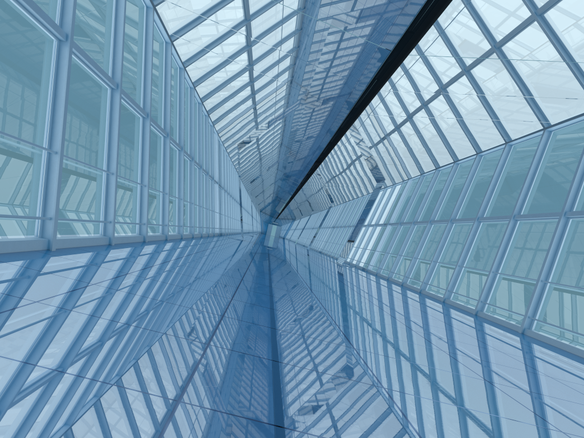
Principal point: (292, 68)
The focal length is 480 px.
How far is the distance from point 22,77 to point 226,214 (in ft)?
69.5

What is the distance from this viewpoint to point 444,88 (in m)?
8.79

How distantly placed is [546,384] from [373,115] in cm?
713

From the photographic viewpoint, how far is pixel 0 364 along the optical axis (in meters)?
1.76

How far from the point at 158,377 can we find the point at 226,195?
21.6 meters

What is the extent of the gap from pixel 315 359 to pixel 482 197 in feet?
107

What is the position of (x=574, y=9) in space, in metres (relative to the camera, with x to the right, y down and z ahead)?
(3.30, -0.68, 5.65)

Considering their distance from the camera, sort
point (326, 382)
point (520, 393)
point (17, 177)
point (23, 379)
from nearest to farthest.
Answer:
1. point (23, 379)
2. point (326, 382)
3. point (520, 393)
4. point (17, 177)

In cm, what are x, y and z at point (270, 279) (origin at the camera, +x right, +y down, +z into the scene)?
(-33, 321, 735)

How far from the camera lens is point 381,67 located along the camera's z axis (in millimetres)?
8328

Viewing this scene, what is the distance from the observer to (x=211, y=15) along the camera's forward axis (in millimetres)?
9147

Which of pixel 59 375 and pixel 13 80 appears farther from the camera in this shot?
pixel 13 80

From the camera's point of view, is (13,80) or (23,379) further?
(13,80)

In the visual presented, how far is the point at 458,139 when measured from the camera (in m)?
13.4

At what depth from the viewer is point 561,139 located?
1473 inches

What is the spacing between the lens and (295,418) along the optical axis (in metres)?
1.92

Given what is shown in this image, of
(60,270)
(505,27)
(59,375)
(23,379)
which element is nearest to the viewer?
(23,379)

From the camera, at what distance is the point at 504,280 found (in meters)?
29.3

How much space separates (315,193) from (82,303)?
1235 inches

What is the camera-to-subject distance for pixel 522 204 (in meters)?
11.2

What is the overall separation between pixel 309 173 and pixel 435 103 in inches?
565

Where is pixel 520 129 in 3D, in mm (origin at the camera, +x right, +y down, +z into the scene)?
(5626, 1494, 11894)
